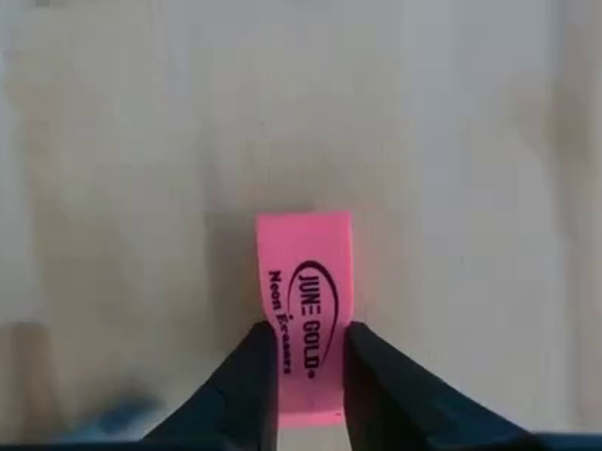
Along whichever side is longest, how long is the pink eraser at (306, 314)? 4.5cm.
